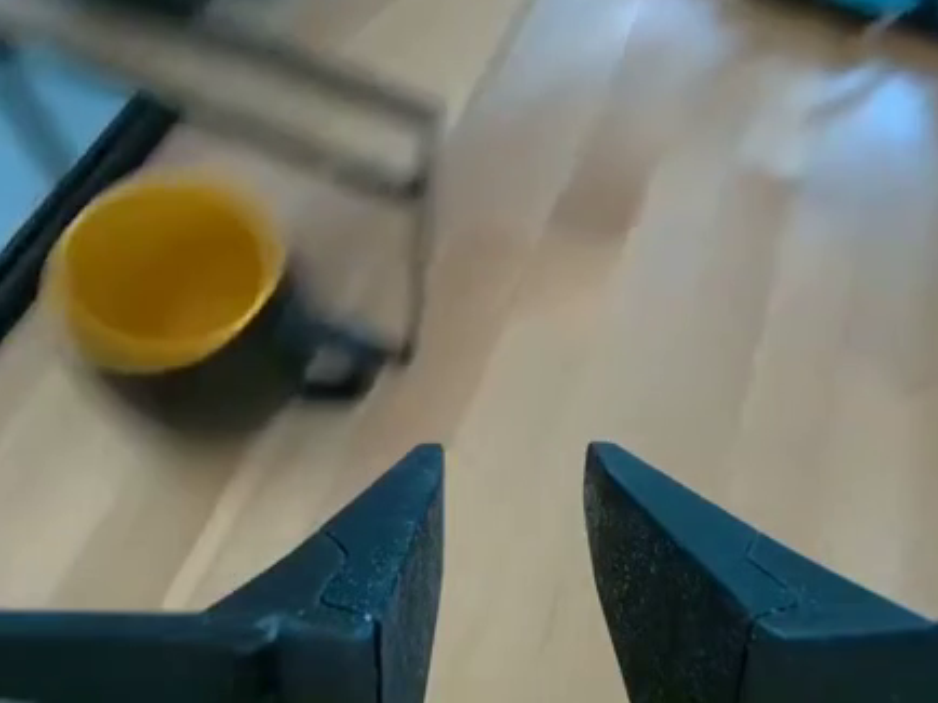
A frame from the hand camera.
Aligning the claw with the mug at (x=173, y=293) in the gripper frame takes 14 centimetres to the left and 3 centimetres down.
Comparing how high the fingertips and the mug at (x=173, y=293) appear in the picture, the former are lower.
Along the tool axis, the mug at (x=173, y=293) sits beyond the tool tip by 21 centimetres.
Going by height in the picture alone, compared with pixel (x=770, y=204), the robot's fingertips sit lower.
